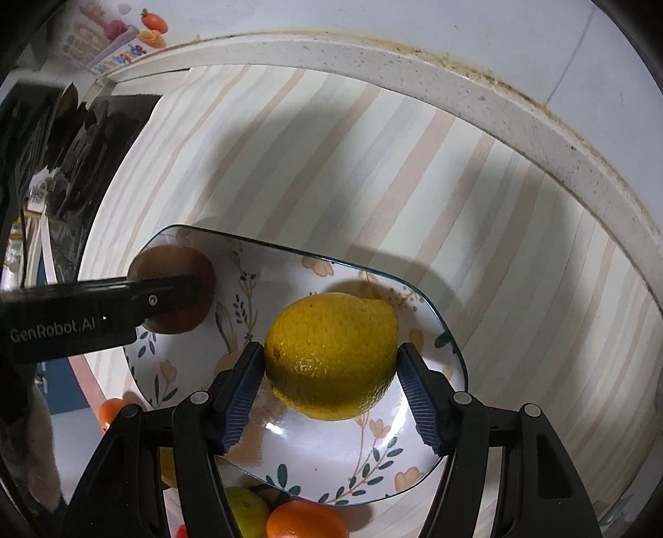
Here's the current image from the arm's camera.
Which is the more distant of pixel x=364, y=106 and pixel x=154, y=98? Answer in a sentence.
Of pixel x=364, y=106 and pixel x=154, y=98, the more distant from the viewpoint is pixel x=154, y=98.
closest to cam between pixel x=209, y=358 and pixel x=289, y=376? Answer in a sentence.
In the depth comparison of pixel x=209, y=358 and pixel x=289, y=376, the closer one is pixel x=289, y=376.
For this photo, is pixel x=233, y=184 or pixel x=423, y=296 closer to the camera? Answer in a sentence.
Checking pixel x=233, y=184 against pixel x=423, y=296, the one with less depth is pixel x=423, y=296.
For this image, determine the depth of pixel x=122, y=183. [centimeters] Answer in a sentence.
Pixel x=122, y=183 lies at roughly 24.9 centimetres from the camera.
